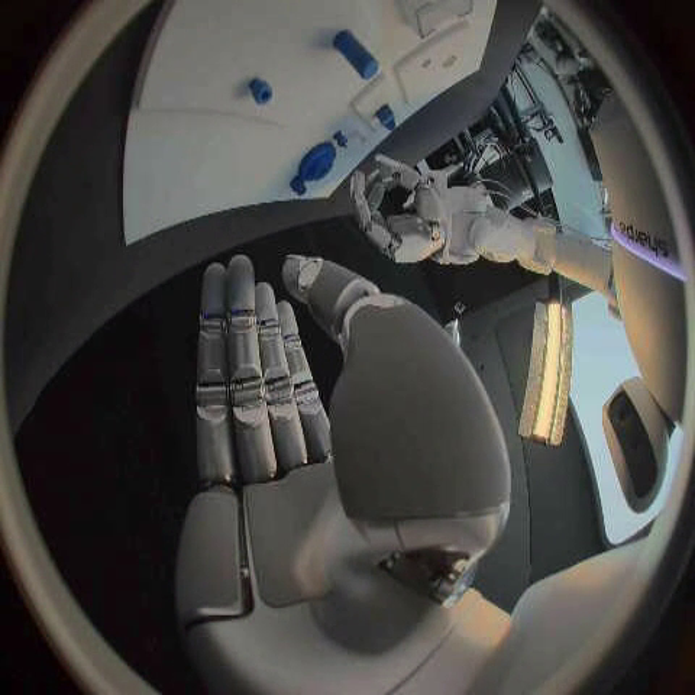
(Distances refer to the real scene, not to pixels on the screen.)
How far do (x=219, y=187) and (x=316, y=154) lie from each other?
135 mm

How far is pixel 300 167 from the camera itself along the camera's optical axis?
22.8 cm

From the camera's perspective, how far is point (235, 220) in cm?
23.4

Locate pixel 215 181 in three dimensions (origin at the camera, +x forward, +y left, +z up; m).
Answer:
(0.144, 0.129, 0.130)

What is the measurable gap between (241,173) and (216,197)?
3.5 centimetres

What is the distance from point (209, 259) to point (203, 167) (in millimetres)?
171

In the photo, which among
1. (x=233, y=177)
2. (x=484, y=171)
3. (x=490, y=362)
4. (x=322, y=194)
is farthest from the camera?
(x=490, y=362)

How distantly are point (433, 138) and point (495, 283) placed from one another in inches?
111.46

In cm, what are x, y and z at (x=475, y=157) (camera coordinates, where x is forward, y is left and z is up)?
(89.5, -88.0, 100.3)

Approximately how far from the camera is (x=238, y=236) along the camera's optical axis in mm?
277

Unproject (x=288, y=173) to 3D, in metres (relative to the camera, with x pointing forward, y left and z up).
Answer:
(0.225, 0.076, 0.190)

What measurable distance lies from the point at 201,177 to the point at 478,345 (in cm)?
286.8

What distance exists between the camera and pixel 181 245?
179 mm

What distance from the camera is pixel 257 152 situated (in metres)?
0.15

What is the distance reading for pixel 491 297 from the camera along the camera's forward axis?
8.097 feet

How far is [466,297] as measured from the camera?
262.2cm

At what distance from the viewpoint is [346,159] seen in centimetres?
29.4

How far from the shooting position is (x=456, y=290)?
2.63 m

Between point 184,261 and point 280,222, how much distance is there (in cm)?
19.9

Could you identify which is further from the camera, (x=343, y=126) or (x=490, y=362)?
(x=490, y=362)

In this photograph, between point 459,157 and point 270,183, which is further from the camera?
point 459,157

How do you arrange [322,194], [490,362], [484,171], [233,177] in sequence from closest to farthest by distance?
[233,177] < [322,194] < [484,171] < [490,362]
